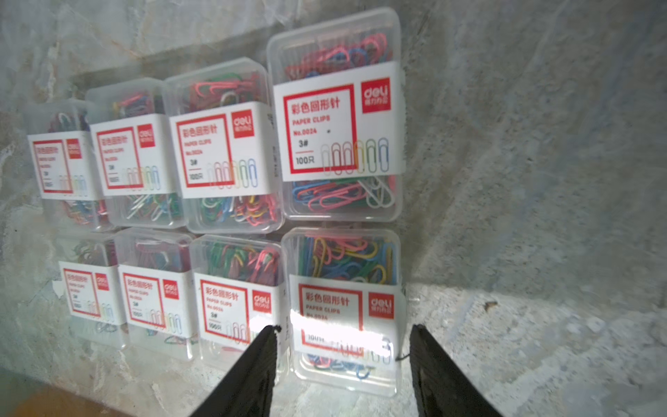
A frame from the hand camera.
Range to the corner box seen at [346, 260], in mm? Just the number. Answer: 97
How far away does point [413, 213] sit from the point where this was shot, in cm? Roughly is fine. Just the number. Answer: 11
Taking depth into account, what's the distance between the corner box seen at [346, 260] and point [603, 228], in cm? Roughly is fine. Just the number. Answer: 10
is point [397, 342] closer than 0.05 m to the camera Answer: No.
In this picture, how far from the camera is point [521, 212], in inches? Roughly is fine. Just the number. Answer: 4
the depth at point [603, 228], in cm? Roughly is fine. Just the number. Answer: 9
